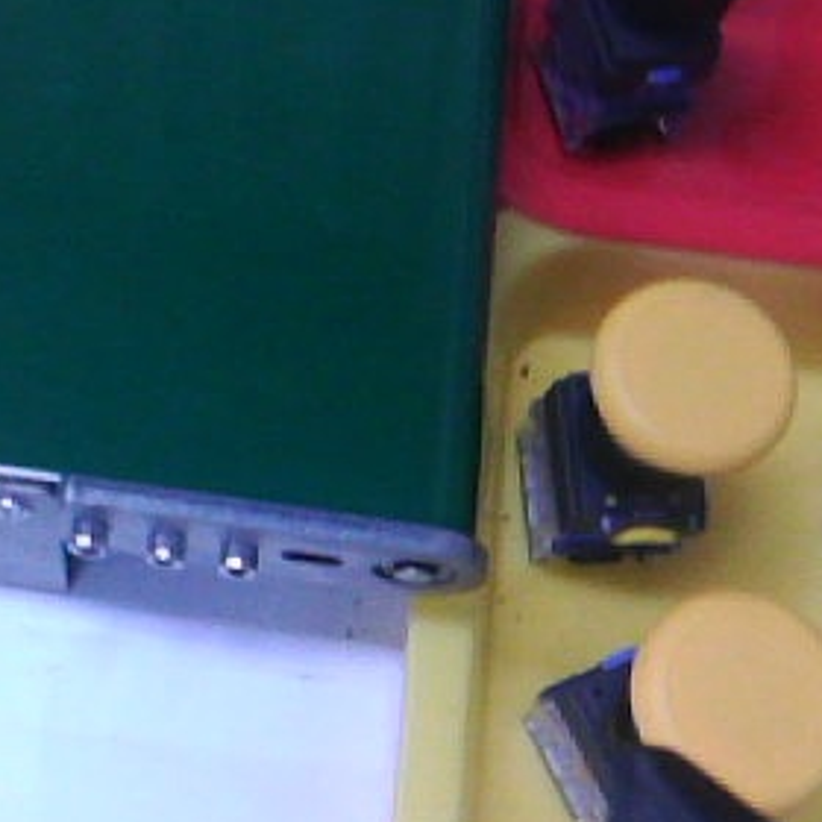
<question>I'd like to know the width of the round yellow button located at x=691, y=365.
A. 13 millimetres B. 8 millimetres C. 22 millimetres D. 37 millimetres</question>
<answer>D.</answer>
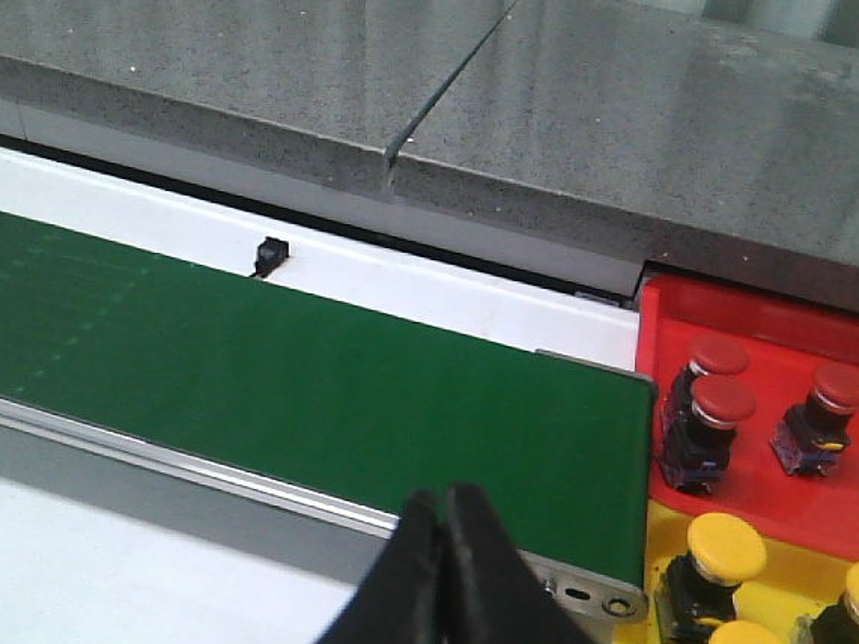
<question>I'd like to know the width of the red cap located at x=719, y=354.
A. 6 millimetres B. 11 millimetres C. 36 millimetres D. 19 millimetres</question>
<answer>C.</answer>
